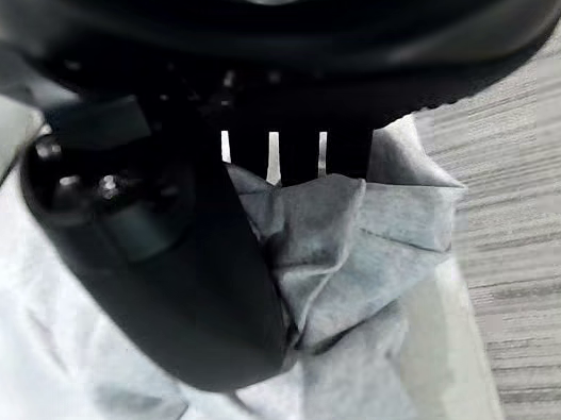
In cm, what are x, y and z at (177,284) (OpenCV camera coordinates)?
(-2.3, 1.6, 6.9)

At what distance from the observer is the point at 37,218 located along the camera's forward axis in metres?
0.058

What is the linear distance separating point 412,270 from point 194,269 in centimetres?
6.8

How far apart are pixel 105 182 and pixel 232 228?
0.092 feet

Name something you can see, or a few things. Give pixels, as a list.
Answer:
- shirt [348, 250]

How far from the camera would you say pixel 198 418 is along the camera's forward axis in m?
0.150

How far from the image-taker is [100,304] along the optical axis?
71 millimetres

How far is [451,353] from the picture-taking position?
14.7 centimetres

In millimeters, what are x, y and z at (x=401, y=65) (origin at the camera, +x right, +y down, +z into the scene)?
(21, -25, 57)

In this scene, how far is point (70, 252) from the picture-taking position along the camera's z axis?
61mm

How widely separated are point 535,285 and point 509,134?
28.5 centimetres

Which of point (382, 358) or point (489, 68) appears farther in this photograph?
point (382, 358)

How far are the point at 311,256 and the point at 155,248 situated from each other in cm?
4.4

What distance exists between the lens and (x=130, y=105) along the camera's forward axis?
0.054m

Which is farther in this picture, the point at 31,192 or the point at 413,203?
the point at 413,203

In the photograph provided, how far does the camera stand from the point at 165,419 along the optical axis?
15.6 centimetres

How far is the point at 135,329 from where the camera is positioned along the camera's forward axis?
7.6 cm

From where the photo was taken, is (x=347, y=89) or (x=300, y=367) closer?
(x=347, y=89)
